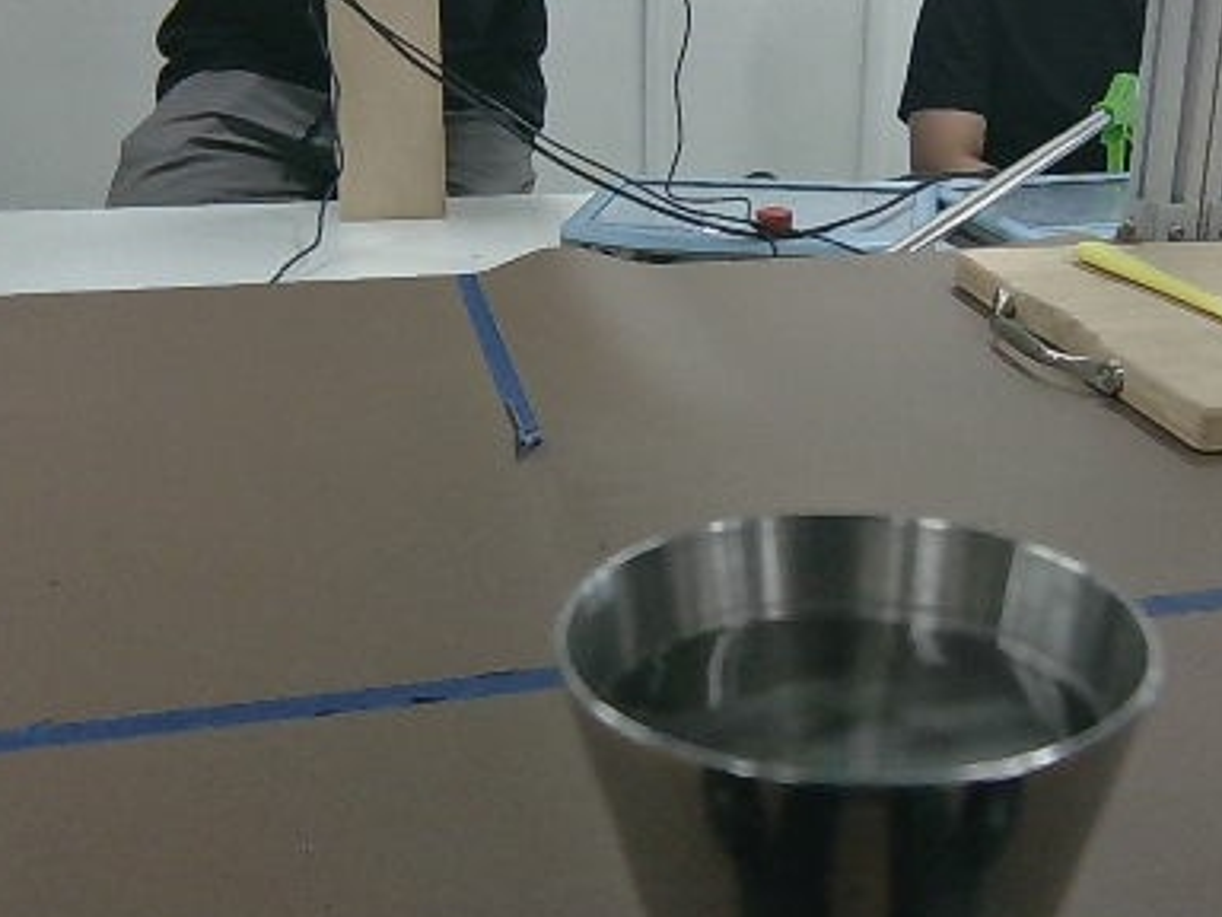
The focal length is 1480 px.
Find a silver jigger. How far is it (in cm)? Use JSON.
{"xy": [860, 724], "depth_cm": 16.9}
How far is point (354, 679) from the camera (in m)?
0.37
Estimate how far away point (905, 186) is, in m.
1.32
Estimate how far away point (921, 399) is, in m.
0.58
